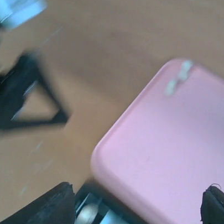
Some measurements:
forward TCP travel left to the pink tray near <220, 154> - 0.182 m
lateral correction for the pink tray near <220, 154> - right
